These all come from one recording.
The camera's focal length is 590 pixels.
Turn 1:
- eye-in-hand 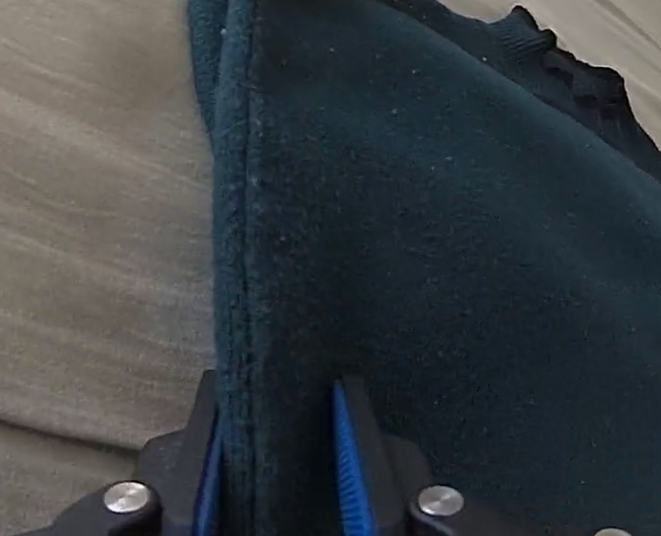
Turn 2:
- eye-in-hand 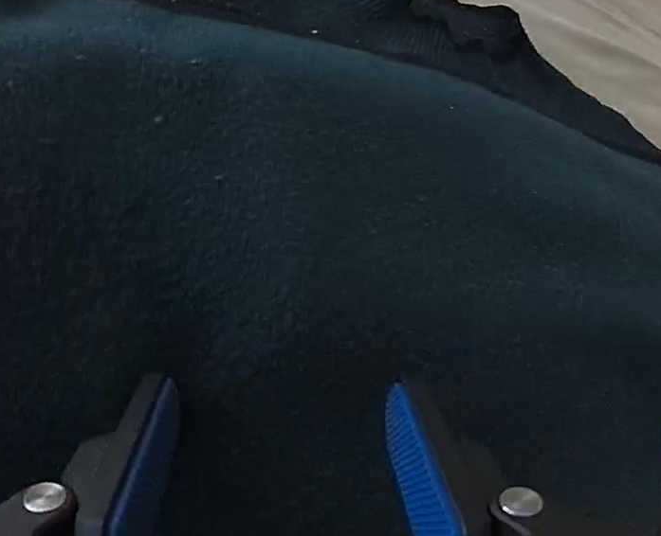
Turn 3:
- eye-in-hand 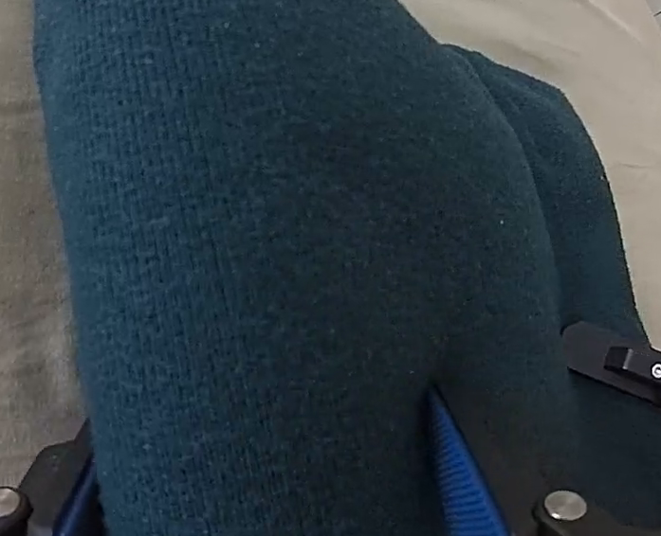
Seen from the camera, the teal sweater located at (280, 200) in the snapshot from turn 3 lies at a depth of 96 millimetres.
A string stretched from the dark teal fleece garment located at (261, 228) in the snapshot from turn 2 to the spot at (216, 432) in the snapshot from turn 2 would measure 53 millimetres.
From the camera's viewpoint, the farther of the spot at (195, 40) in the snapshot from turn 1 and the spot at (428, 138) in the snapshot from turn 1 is the spot at (428, 138) in the snapshot from turn 1.
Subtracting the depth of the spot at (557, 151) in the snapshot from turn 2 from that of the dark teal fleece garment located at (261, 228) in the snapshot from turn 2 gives -97 millimetres.
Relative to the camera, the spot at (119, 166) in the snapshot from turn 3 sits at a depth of 93 millimetres.
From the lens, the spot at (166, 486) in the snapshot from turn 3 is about 82 millimetres away.
